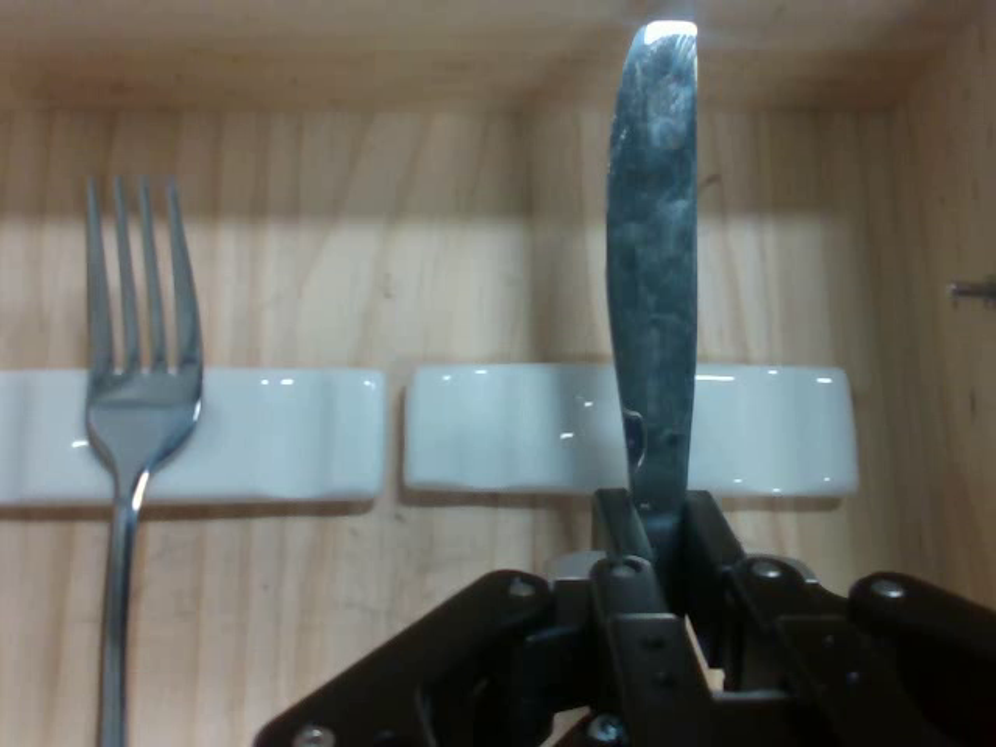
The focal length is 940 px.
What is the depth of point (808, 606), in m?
0.129
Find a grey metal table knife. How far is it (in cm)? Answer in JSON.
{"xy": [651, 148], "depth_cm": 16.8}
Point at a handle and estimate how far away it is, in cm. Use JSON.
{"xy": [126, 498], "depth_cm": 23.0}
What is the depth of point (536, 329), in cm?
25.4
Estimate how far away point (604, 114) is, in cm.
27.0
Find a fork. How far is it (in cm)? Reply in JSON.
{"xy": [143, 411], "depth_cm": 23.2}
